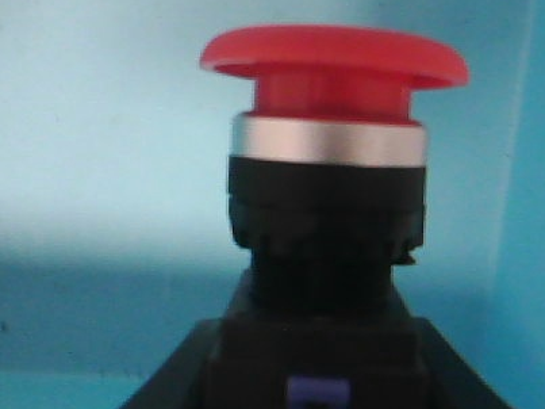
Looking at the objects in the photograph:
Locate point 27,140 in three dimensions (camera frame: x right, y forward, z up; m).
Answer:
(-0.081, 0.228, 0.021)

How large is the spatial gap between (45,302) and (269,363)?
164 mm

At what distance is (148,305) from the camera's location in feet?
0.780

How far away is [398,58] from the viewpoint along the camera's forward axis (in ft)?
0.304

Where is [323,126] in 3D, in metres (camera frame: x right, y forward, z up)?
(0.007, 0.093, 0.011)

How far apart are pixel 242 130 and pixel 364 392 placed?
4.2cm

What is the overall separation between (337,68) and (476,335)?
18.7 centimetres

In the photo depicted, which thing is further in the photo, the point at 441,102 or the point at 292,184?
the point at 441,102

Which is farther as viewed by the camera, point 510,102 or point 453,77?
point 510,102

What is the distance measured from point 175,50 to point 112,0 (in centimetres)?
2.5

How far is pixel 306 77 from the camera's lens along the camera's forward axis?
3.79 inches

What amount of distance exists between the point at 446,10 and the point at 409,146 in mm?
159

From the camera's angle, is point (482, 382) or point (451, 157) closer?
point (482, 382)

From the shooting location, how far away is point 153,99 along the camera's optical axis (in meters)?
0.231

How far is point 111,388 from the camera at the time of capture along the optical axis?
0.236 m

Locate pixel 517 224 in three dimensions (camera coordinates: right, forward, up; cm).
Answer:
(8.7, 23.1, -0.7)

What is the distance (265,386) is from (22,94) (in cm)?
17.0

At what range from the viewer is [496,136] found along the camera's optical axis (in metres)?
0.241

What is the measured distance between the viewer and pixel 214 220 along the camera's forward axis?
23.8 centimetres

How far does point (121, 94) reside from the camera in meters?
0.230

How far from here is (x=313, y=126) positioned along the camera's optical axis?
0.093m
